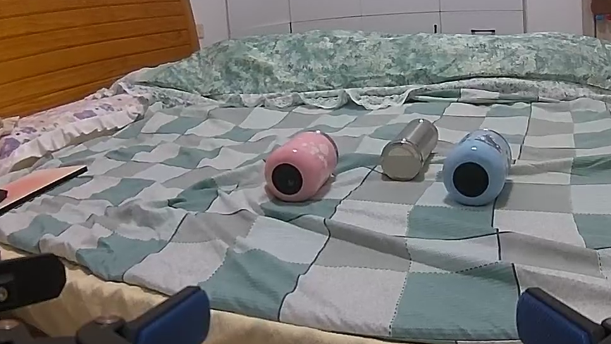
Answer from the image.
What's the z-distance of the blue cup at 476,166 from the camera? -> Approx. 55.8 cm.
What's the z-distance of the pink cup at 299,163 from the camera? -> Approx. 60.9 cm.
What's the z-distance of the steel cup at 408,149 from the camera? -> Approx. 68.4 cm.
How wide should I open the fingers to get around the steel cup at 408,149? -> Approx. 6.1 cm.
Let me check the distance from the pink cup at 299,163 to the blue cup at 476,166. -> Approx. 22.6 cm.
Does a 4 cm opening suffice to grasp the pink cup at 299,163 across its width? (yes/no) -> No.
